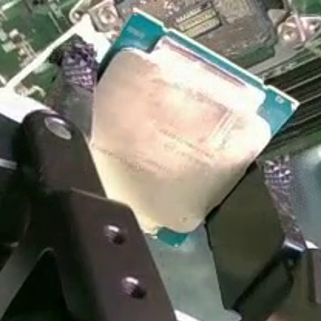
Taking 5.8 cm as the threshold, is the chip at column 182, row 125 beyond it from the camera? Yes
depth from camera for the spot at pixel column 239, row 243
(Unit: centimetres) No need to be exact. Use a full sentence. The range from the camera to the spot at pixel column 239, row 243 is 14 cm.
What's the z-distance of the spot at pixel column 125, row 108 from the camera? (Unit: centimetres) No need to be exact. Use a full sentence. The distance from the camera to the spot at pixel column 125, row 108 is 14 cm.
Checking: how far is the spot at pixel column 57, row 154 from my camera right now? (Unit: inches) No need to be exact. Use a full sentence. In camera coordinates, the spot at pixel column 57, row 154 has a depth of 4 in.
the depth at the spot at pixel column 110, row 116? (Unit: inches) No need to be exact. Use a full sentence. The spot at pixel column 110, row 116 lies at roughly 6 in from the camera.
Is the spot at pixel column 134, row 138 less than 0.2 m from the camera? Yes
